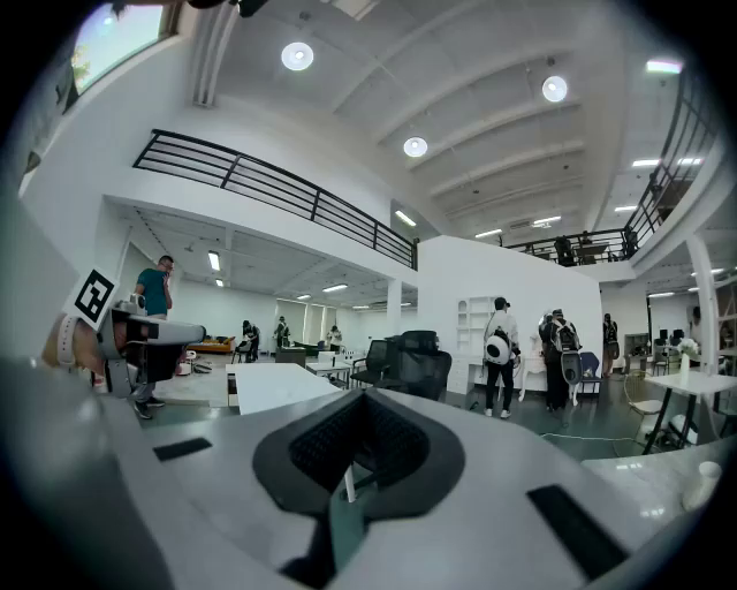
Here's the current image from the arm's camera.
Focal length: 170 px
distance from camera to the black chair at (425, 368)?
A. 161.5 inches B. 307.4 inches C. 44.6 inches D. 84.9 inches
C
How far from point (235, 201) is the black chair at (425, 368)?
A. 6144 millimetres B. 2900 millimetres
B
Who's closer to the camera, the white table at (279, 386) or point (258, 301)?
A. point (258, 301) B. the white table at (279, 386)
B
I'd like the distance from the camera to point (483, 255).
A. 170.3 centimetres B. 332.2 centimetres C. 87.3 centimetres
B
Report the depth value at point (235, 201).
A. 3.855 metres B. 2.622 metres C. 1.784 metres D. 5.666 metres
C
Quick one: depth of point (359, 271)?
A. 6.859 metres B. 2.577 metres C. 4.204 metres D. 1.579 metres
C
